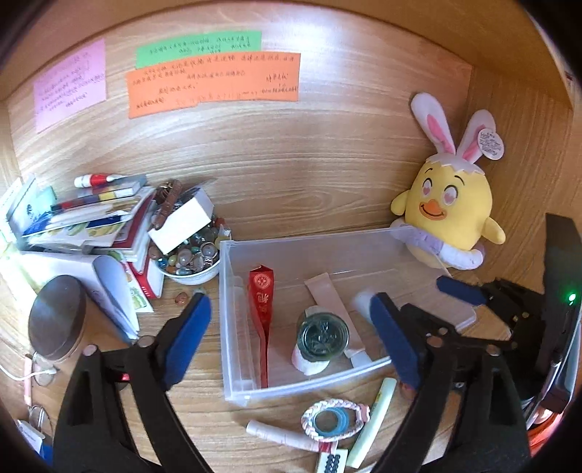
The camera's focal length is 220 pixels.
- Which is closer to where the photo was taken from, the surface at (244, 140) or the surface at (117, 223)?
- the surface at (117, 223)
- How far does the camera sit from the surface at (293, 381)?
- 7.7 inches
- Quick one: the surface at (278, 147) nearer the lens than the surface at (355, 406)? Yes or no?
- no
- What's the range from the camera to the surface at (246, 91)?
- 8.5 inches
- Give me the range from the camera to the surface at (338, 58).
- 8.2 inches
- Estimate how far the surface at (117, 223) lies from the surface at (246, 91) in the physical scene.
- 7.8 inches
